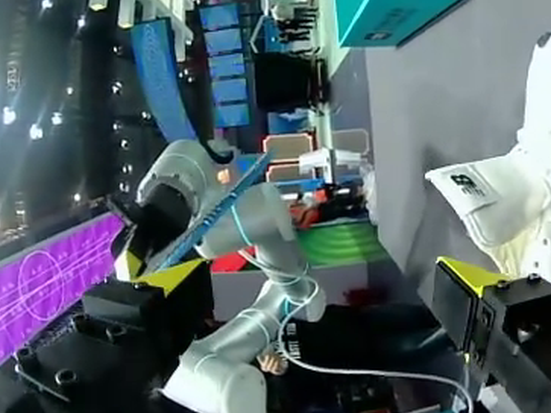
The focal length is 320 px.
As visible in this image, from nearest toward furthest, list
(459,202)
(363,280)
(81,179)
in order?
1. (459,202)
2. (363,280)
3. (81,179)

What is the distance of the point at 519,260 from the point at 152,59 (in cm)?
807.1

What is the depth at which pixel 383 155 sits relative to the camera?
0.919 metres

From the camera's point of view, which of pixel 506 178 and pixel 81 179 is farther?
pixel 81 179

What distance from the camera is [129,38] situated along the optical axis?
21.689 feet

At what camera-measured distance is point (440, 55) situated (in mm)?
446

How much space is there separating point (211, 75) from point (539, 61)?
785.4 centimetres

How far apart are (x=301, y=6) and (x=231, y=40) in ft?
6.093

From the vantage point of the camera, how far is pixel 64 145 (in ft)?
17.475

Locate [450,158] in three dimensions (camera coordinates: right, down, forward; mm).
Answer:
(296, -74, 487)

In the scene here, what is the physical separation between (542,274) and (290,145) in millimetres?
7597

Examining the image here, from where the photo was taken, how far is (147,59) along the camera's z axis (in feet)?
22.187

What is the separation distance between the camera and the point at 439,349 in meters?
1.224

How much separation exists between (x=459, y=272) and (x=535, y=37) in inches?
11.99

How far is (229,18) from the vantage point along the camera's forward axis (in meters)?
6.739

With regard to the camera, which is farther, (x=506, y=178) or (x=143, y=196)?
(x=143, y=196)

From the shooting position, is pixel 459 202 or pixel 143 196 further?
pixel 143 196

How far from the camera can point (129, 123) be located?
7224mm

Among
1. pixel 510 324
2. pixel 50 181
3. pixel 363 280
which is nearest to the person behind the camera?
pixel 510 324

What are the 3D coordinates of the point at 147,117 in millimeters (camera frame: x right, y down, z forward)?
(-3400, -2172, 7762)

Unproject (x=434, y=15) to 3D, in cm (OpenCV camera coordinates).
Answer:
(25.9, -31.0, 41.5)

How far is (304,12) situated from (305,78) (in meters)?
1.672

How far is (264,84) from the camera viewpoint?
266.46 inches
